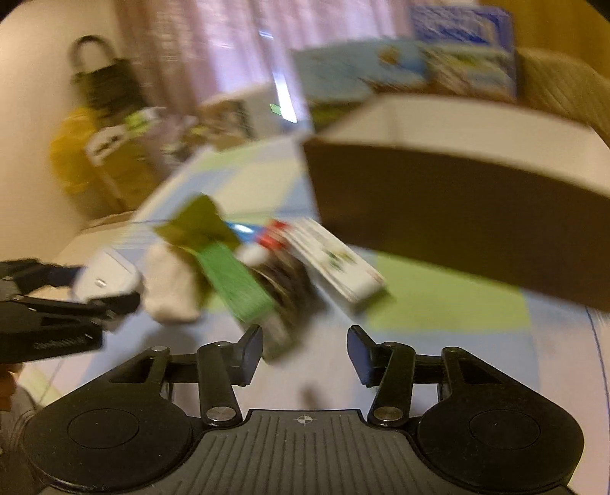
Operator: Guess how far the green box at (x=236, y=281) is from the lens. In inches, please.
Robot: About 8.6 inches
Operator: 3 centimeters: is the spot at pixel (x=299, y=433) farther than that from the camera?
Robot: Yes
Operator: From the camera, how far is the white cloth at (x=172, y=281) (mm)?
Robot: About 272 millimeters
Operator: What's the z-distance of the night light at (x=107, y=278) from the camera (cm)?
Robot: About 19.7 centimeters
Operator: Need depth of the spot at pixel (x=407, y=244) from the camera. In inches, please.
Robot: About 10.1 inches
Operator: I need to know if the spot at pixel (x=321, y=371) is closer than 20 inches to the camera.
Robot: Yes
